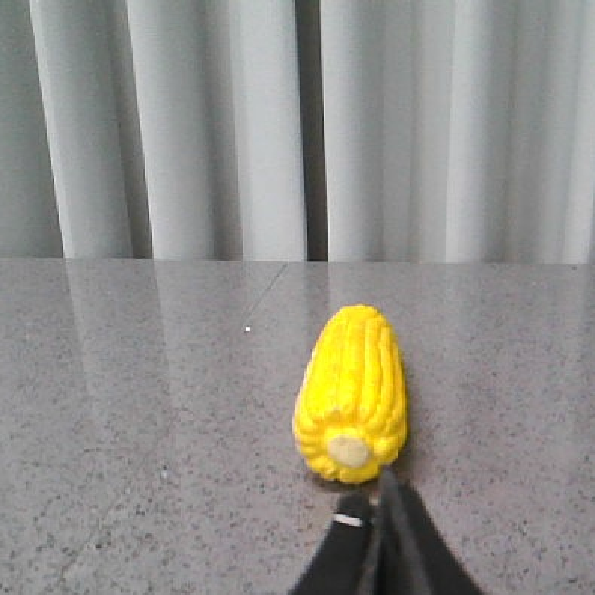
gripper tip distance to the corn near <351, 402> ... 8 inches
